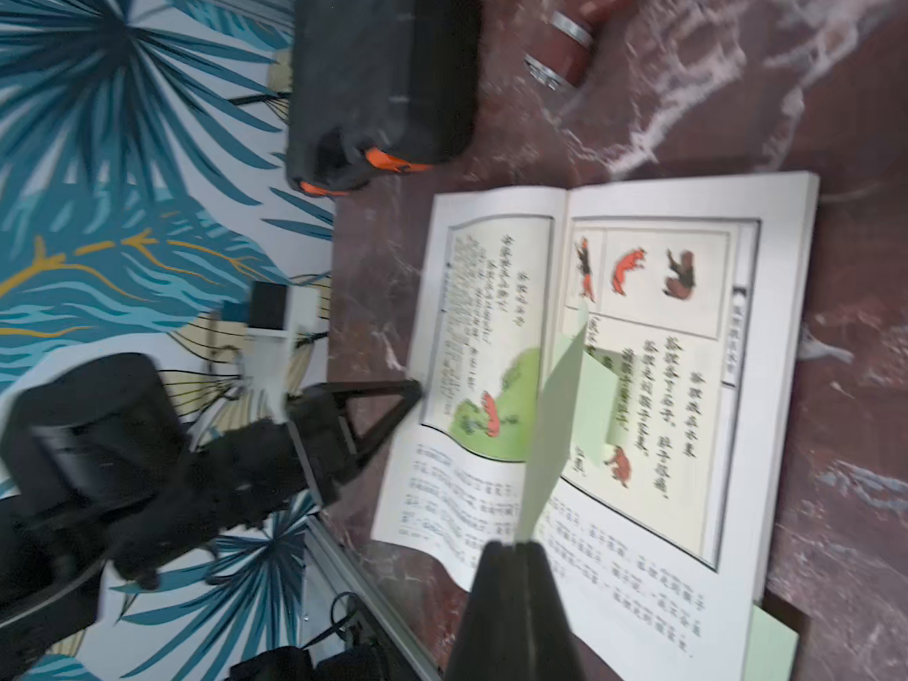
> What's the horizontal offset of the green sticky note at pixel <769, 650> from the tool tip in this view? Reply in plain English.
Roughly 4.6 in right for the green sticky note at pixel <769, 650>.
> How far ahead, along the approach direction, is the book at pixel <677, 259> from the gripper fingers? Tell me briefly.
Close to 7.0 in.
> How far in front of the tool tip does the green sticky note at pixel <769, 650> sit along the tool axis, ignoring sideways offset? Tell me briefly.
2.5 in from the fingertips.
> Would you say the book is left or right of the gripper? Tell me briefly.
From what I can see, right.
